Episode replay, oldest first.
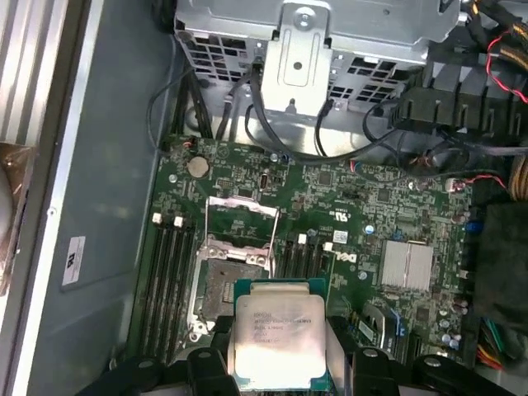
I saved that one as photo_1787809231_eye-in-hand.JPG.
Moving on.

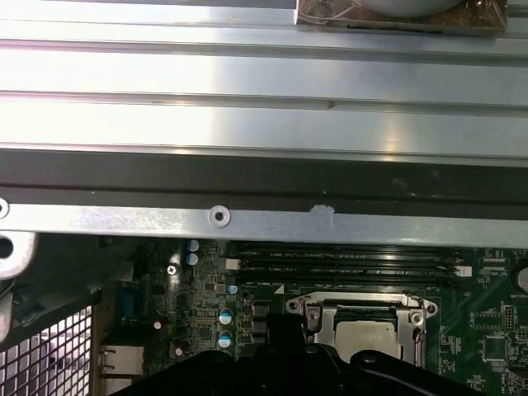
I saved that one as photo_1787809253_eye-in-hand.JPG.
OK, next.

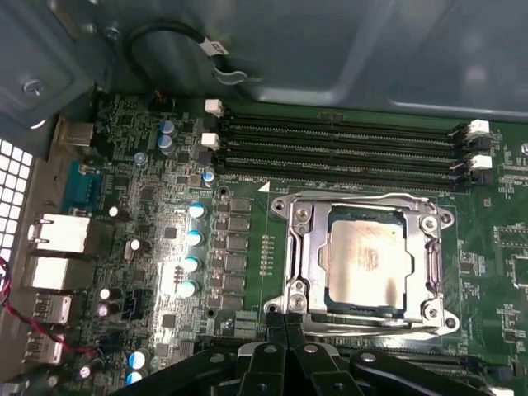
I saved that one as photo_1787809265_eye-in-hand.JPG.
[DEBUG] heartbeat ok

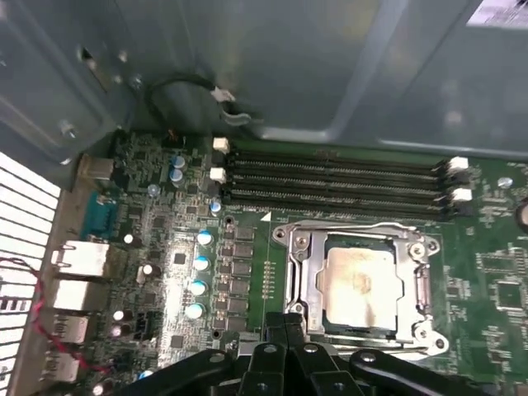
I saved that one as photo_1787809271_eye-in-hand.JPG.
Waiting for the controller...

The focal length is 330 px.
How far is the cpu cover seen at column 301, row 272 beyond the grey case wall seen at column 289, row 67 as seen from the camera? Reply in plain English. Roughly 3.1 cm farther from the camera.
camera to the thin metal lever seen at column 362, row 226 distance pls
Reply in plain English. Approximately 20.1 cm.
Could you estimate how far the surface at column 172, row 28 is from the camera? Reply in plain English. That's 13.9 cm.
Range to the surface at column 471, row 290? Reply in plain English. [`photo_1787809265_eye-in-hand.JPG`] 17.6 cm or so.
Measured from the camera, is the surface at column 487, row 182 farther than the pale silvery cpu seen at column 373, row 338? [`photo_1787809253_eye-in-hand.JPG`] No
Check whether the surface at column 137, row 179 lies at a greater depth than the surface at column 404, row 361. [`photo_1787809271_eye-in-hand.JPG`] Yes
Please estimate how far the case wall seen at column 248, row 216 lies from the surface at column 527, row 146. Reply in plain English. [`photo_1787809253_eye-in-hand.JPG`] It's about 27.4 cm.
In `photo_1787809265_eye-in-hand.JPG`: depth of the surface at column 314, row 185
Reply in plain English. Roughly 18.6 cm from the viewpoint.
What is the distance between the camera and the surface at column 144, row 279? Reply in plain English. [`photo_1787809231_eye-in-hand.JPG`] 31.3 cm, roughly.
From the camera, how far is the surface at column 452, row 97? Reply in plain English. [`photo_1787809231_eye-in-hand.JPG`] 24.4 cm from the camera.
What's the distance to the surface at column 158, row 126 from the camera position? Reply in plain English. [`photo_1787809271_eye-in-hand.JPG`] The depth is 21.0 cm.
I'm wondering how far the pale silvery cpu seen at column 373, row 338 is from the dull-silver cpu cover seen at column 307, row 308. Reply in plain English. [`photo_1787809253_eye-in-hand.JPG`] About 4.7 cm.
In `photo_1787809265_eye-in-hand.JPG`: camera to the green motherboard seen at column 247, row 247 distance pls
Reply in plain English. 17.8 cm or so.
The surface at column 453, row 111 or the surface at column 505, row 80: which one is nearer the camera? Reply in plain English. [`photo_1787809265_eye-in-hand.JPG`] The surface at column 505, row 80, I think.
